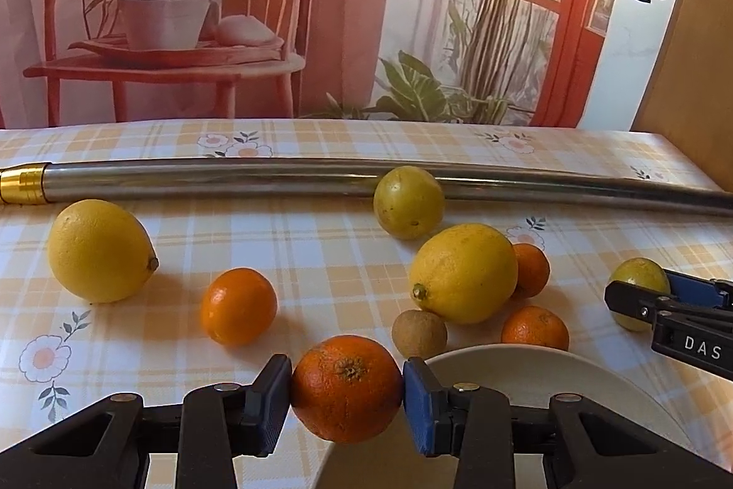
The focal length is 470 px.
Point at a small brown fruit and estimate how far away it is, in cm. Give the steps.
Location: (419, 334)
Endpoints: (390, 333), (448, 333)
Size in the image = 448 - 390 = 58 px
Real size ~ 2.9 cm
Depth = focal length * real size / size in the image = 470 * 2.9 / 58 = 23.5 cm
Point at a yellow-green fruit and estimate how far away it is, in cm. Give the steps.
Location: (408, 202)
Endpoints: (408, 166), (408, 241)
Size in the image = 241 - 166 = 75 px
Real size ~ 4.9 cm
Depth = focal length * real size / size in the image = 470 * 4.9 / 75 = 30.7 cm
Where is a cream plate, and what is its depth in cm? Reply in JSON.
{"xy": [517, 371], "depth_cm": 21.6}
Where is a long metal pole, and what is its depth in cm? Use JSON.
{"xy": [259, 179], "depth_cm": 31.7}
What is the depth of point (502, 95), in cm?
72.9
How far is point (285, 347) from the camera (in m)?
0.239
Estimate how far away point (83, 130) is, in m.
0.399
